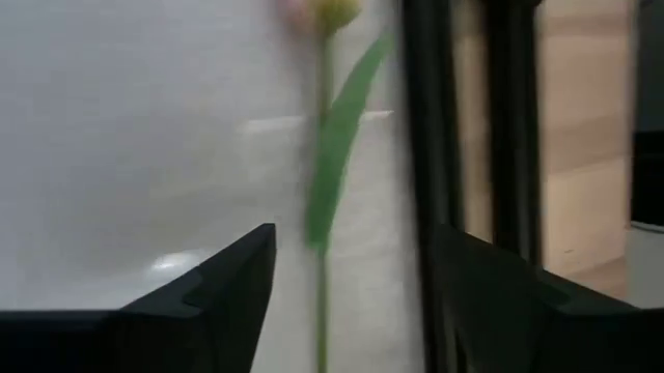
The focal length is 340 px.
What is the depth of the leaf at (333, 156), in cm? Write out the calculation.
True size ≈ 10.4 cm
Edge pixels: (307, 240), (366, 51)
Size in the image = √((366 − 307)² + (240 − 51)²) = 198 px
Distance from the camera = focal length × true size ÷ size in the image = 340 × 10.4 ÷ 198 = 17.9 cm
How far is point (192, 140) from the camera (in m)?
0.15
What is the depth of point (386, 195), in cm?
19.0
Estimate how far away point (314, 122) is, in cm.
17.3
